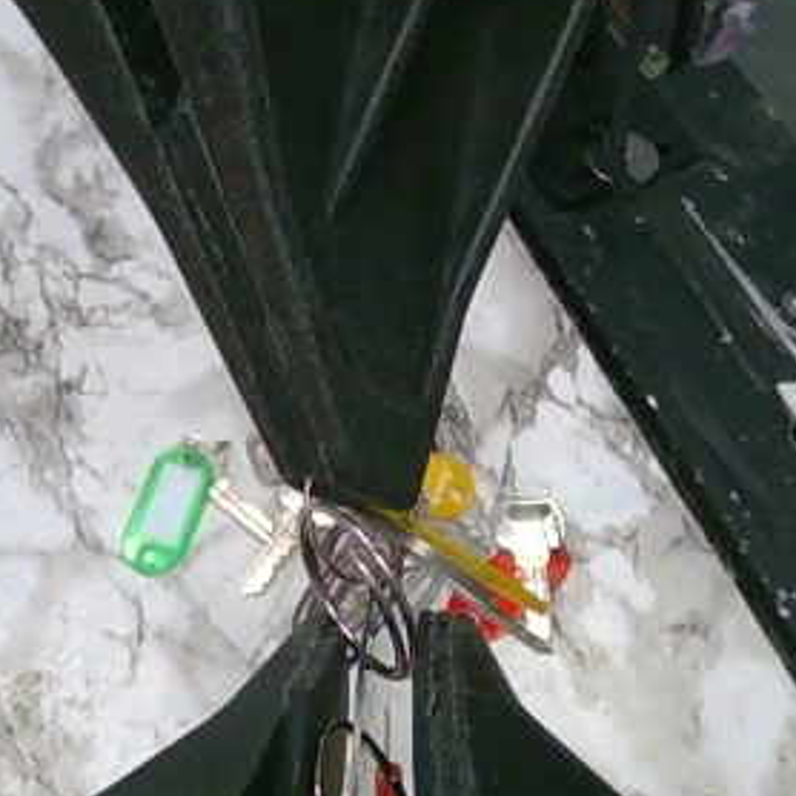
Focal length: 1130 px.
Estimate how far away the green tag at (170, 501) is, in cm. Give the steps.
Actual size ≈ 4.9 cm
Opposite edges: (144, 574), (190, 447)
Size in pixels = √((190 − 144)² + (574 − 447)²) = 135 px
Depth = focal length × actual size / size in pixels = 1130 × 4.9 / 135 = 41.0 cm
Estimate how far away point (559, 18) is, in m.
0.148
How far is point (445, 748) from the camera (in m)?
0.097
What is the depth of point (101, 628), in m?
0.369
